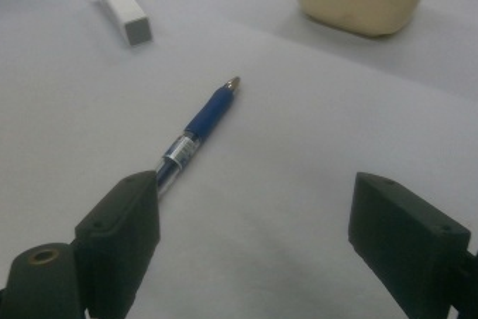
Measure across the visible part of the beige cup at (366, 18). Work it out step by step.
Physical span ≈ 6.5 cm
Edges: (313, 18), (409, 18)
Span in the image = 409 − 313 = 96 px
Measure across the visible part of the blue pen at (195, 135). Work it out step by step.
Physical span ≈ 1.2 cm
Edges: (186, 127), (203, 141)
Span in the image = √((203 − 186)² + (141 − 127)²) = 22 px
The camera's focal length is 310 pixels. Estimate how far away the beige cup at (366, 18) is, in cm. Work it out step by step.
Distance = focal length × physical span / span in the image = 310 × 6.5 / 96 = 21.0 cm
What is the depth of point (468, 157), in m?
0.161
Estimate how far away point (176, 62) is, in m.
0.216
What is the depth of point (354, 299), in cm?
12.2
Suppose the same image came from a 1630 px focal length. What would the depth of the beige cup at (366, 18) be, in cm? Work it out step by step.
Distance = focal length × physical span / span in the image = 1630 × 6.5 / 96 = 110.4 cm
